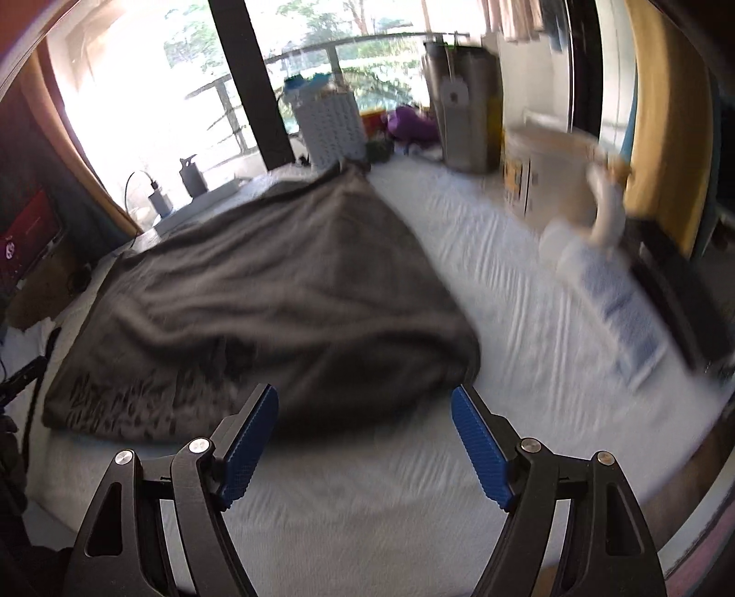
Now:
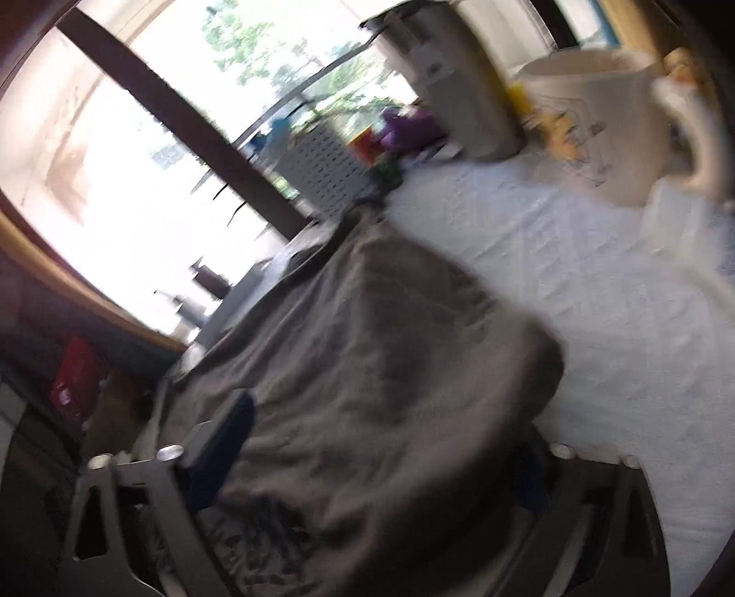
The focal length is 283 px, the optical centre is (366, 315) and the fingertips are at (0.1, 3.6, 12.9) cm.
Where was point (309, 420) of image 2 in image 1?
[267, 290]
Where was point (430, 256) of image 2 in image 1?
[391, 214]
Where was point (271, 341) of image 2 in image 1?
[242, 237]
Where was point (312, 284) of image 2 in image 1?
[289, 206]
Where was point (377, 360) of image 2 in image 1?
[333, 264]
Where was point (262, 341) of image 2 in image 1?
[231, 236]
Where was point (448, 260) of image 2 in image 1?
[405, 223]
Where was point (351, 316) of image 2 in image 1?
[320, 234]
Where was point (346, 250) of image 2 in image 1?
[328, 189]
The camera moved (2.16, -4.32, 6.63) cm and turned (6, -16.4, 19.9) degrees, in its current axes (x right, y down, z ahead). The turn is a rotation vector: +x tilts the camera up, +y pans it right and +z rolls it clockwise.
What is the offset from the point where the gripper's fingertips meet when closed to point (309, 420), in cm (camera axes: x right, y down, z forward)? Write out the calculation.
Match in image 1: (267, 290)
Lens distortion: too large to triangulate
Depth ≈ 16.7 cm
Right of the camera ≈ -3.6 cm
Down from the camera ≈ 6.6 cm
Offset = (right, down, depth) − fingertips = (-3.6, 6.6, 16.7) − (0.1, 3.6, 12.9) = (-3.7, 3.0, 3.8) cm
Between the fingers? no
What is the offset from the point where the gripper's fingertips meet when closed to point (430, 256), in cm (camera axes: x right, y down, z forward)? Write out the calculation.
Match in image 1: (391, 214)
Lens distortion: too large to triangulate
Depth ≈ 17.9 cm
Right of the camera ≈ 4.2 cm
Down from the camera ≈ -3.8 cm
Offset = (right, down, depth) − fingertips = (4.2, -3.8, 17.9) − (0.1, 3.6, 12.9) = (4.1, -7.4, 5.0) cm
Between the fingers? no
